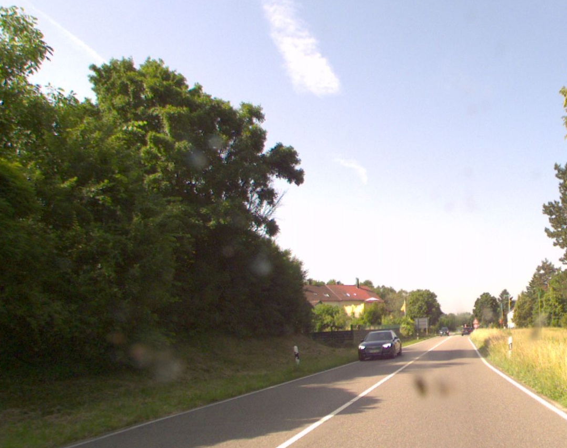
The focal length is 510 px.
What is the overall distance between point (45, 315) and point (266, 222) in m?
12.9

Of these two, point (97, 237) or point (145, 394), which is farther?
point (97, 237)

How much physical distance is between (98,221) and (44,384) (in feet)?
17.8

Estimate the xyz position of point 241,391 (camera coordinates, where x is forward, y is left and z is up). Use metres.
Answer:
(13.87, 1.06, -4.37)

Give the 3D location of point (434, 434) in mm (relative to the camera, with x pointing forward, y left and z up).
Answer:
(6568, -2043, -2859)

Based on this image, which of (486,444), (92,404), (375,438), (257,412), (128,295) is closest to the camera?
(486,444)

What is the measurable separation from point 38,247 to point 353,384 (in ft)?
27.3

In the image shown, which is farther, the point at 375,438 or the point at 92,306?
the point at 92,306

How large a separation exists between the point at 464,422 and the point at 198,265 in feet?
64.9

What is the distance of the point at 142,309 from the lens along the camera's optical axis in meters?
16.9

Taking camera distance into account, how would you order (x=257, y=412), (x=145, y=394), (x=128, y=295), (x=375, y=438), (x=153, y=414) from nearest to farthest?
(x=375, y=438) → (x=257, y=412) → (x=153, y=414) → (x=145, y=394) → (x=128, y=295)

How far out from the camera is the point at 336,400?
10.6 m

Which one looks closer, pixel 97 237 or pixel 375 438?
pixel 375 438

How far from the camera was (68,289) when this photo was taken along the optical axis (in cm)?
1540

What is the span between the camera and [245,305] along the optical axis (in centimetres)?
2720

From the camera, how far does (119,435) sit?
8.97 metres

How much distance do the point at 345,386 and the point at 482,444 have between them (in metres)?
7.78

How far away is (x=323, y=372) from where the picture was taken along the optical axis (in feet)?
62.9

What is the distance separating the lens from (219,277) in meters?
23.8

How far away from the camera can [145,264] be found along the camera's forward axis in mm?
16243

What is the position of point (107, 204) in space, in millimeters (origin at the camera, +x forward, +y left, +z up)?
(16268, 4465, 361)

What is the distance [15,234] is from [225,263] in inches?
570

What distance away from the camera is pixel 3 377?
1391cm
